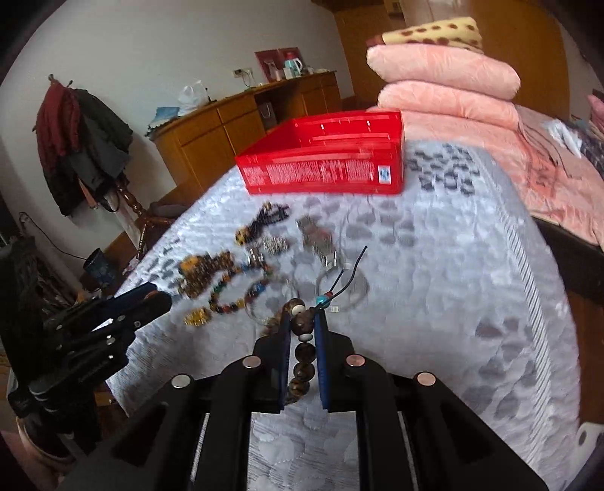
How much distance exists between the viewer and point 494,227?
194mm

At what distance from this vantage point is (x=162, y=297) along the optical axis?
0.529 feet

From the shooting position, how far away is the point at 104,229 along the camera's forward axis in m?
1.340

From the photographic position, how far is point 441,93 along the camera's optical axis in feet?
2.005

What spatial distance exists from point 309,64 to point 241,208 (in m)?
3.315

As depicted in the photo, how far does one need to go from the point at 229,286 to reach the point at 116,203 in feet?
5.227

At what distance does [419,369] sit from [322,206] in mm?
225

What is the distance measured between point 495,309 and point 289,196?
11.75 inches

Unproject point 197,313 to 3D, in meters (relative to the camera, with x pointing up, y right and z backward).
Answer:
(-0.056, -0.103, -0.210)

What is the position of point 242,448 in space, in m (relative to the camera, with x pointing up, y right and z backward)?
(-0.045, -0.014, -0.040)

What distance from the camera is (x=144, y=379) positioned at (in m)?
0.168

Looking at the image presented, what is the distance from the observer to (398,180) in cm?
26.0

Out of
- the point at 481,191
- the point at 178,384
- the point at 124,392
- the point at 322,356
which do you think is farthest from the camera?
the point at 481,191

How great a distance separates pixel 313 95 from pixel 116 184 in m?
2.091

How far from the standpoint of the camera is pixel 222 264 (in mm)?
255

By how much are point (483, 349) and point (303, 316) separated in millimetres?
137

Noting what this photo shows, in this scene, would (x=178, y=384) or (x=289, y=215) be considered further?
(x=289, y=215)

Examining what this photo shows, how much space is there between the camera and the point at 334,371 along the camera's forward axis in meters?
0.070

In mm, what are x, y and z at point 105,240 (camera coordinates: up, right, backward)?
(134, -1576, -1373)

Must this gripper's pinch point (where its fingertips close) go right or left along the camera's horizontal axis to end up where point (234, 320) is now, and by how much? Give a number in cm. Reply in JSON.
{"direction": "left", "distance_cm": 6.3}

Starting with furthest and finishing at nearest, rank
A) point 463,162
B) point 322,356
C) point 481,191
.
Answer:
1. point 463,162
2. point 481,191
3. point 322,356

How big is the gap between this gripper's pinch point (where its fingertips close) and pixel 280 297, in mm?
82

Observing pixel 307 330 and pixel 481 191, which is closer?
pixel 307 330

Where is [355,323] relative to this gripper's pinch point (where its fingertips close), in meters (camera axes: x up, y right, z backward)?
(-0.015, 0.040, -0.042)

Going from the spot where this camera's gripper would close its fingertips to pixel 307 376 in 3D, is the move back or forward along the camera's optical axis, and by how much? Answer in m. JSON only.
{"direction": "back", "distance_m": 0.027}

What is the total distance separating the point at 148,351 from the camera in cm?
19.2

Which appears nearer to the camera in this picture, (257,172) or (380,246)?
(380,246)
